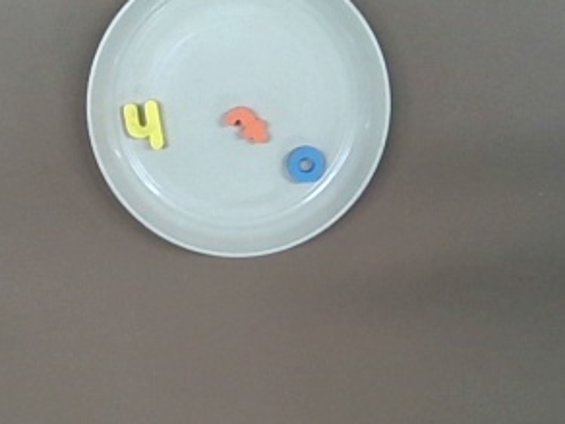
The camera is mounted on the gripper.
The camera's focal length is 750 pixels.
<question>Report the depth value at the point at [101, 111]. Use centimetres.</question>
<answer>Close to 49.3 centimetres.</answer>
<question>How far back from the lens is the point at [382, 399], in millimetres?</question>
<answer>580 millimetres.</answer>
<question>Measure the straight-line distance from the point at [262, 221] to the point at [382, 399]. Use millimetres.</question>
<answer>My estimate is 171 millimetres.</answer>
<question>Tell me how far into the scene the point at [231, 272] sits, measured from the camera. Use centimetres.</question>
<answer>It's 54.6 centimetres away.</answer>
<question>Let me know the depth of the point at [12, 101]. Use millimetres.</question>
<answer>The depth is 504 millimetres.</answer>
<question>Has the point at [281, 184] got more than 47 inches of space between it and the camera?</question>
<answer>No</answer>
